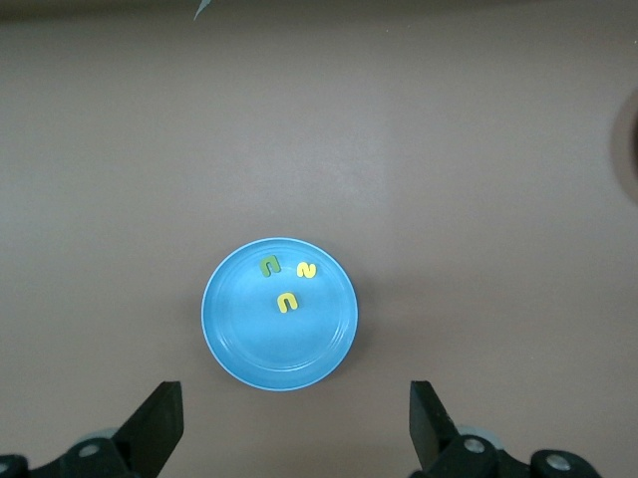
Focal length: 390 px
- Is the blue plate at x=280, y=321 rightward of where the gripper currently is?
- no
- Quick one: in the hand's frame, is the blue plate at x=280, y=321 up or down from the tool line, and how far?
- down by 2.8 inches
